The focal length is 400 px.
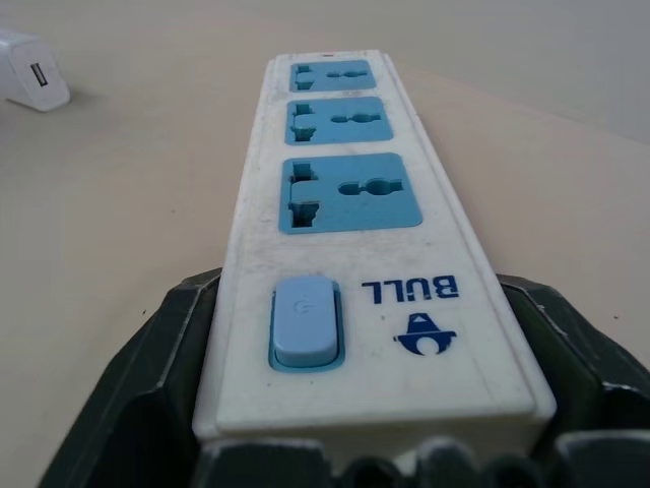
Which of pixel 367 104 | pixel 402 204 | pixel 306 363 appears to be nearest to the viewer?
pixel 306 363

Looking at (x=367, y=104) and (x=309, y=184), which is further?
(x=367, y=104)

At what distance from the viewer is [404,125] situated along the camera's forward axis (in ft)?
0.408

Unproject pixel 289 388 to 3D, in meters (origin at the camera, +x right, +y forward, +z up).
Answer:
(-0.005, 0.063, -0.023)

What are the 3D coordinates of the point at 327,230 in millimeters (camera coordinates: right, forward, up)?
(2, 86, 3)

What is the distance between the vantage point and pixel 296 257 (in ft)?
0.264

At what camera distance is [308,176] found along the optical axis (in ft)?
0.354

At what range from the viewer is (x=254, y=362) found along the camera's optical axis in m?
0.065

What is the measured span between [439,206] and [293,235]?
35 mm

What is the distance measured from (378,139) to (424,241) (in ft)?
0.153

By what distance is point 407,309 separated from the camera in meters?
0.070

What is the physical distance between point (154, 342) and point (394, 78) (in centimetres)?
13.1

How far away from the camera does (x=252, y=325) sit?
0.070 m

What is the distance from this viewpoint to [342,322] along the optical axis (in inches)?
2.74

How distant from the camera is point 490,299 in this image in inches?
2.80

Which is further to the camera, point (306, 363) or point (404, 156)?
point (404, 156)
